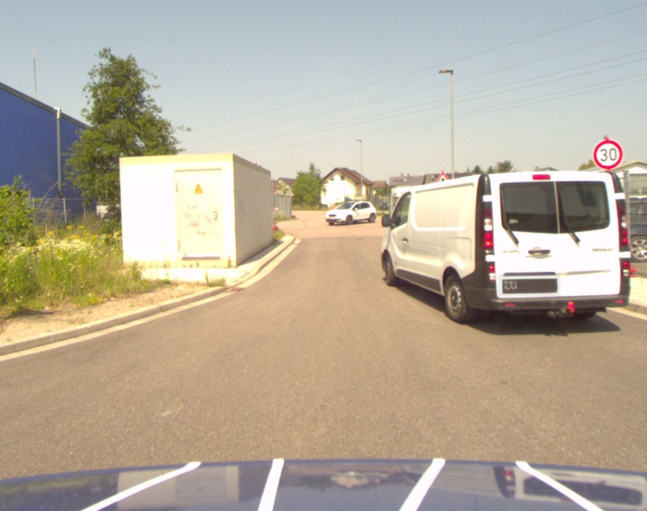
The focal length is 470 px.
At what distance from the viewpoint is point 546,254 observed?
5164 mm

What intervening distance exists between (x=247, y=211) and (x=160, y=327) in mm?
6639

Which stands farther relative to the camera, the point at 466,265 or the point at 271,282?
the point at 271,282

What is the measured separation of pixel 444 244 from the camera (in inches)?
262

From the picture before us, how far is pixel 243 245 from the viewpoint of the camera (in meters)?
12.7

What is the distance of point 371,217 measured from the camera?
3354 centimetres

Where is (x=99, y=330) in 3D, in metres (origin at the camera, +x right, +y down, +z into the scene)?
(-3.25, 1.07, 6.62)

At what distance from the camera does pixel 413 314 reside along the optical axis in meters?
7.70

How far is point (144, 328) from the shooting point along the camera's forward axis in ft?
23.6

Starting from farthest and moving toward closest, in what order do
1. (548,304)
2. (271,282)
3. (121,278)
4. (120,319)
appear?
(271,282), (121,278), (120,319), (548,304)

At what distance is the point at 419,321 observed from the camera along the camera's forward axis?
23.8ft

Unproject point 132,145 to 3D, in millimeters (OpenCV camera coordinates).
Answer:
(-9671, -5526, 22574)

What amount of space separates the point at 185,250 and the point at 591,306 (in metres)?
9.11

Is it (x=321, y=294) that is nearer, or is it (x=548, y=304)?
(x=548, y=304)

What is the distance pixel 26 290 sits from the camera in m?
8.23

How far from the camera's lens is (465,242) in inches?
239

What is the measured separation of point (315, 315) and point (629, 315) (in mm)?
4155

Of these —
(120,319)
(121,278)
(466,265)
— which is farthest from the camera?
(121,278)

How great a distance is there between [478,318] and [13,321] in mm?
6607

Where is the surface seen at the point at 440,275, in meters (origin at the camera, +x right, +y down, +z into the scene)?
(1.59, 0.25, 6.85)

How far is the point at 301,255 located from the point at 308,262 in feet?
5.87

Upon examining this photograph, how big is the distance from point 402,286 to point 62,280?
6.24 m

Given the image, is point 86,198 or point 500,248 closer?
point 500,248
